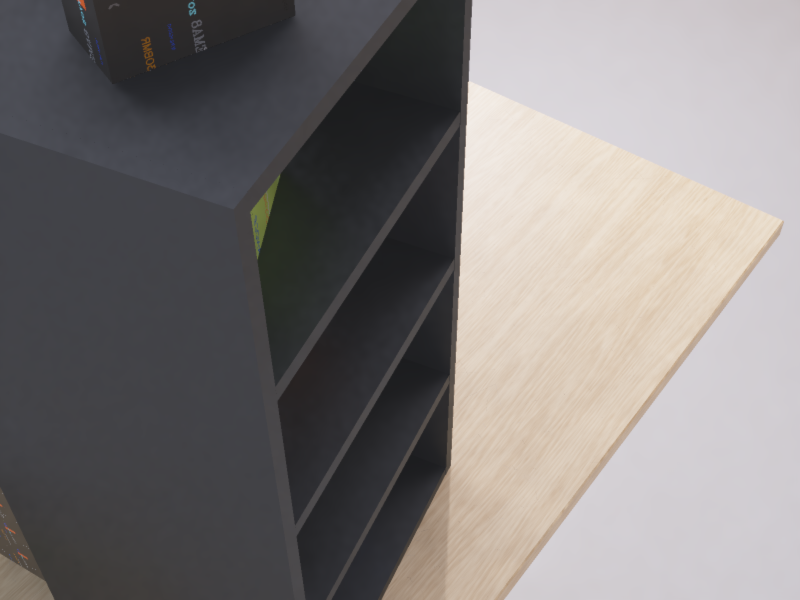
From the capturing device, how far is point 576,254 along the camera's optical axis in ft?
5.145

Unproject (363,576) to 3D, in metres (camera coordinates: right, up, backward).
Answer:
(-0.039, -0.295, -1.229)

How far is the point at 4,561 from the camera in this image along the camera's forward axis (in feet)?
4.135

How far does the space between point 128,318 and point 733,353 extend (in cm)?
181.2

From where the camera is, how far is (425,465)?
4.339 feet

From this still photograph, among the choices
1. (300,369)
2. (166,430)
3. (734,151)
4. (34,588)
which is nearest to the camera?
(166,430)

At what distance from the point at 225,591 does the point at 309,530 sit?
0.372ft

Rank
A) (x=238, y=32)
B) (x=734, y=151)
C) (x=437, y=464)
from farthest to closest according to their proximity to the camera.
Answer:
1. (x=734, y=151)
2. (x=437, y=464)
3. (x=238, y=32)

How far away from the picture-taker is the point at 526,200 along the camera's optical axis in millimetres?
1641

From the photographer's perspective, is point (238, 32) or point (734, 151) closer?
point (238, 32)

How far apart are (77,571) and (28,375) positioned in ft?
1.072

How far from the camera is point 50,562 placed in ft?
3.689

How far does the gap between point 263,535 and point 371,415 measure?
300mm

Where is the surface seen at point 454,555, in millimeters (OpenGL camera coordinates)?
(60, -280, -1262)

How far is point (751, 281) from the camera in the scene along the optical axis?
2467 mm

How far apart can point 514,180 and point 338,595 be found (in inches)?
27.69

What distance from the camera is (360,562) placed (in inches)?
48.81

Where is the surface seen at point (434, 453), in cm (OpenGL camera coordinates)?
(3.9, -17.4, -131.0)

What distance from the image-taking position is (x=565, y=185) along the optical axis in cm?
166.1

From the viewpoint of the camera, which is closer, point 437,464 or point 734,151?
point 437,464

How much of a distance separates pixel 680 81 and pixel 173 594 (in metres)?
2.258

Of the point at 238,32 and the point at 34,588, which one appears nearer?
the point at 238,32

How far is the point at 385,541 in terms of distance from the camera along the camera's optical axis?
49.48 inches
